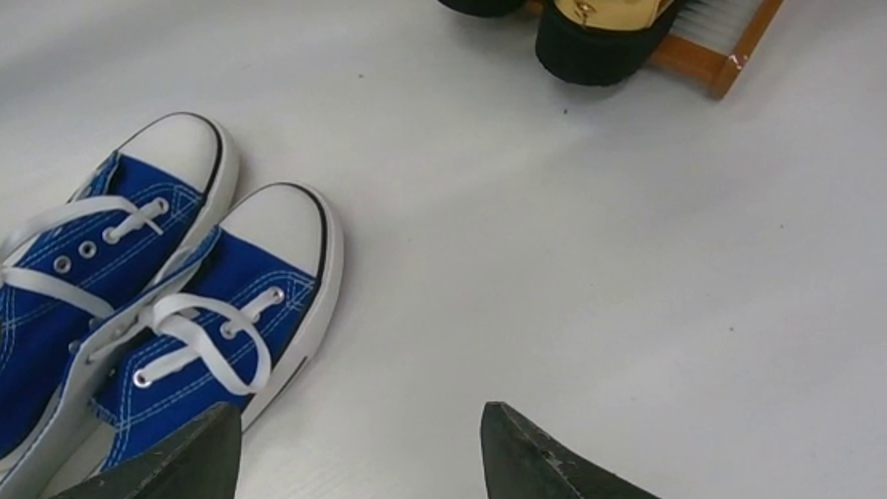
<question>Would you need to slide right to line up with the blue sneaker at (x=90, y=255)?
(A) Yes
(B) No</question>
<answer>(B) No</answer>
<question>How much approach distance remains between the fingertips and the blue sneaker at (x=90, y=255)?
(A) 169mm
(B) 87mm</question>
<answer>(A) 169mm</answer>
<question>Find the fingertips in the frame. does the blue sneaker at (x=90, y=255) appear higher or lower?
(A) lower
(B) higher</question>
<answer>(B) higher</answer>
